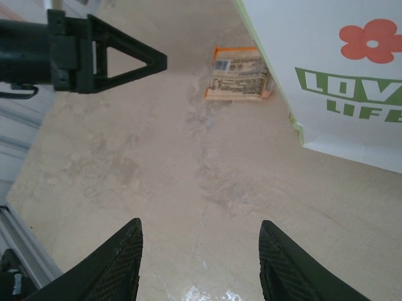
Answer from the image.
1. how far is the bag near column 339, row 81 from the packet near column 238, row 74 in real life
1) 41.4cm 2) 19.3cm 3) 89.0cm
2) 19.3cm
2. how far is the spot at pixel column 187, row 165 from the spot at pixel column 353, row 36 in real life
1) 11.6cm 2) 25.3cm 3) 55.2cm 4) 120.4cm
2) 25.3cm
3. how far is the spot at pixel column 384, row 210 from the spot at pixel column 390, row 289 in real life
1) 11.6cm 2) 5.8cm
2) 5.8cm
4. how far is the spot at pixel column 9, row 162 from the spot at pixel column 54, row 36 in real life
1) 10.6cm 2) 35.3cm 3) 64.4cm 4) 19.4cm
3) 64.4cm
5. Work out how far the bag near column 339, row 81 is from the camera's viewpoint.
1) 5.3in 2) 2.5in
1) 5.3in
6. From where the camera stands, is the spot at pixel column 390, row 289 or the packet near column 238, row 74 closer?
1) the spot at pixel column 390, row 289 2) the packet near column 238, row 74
1) the spot at pixel column 390, row 289
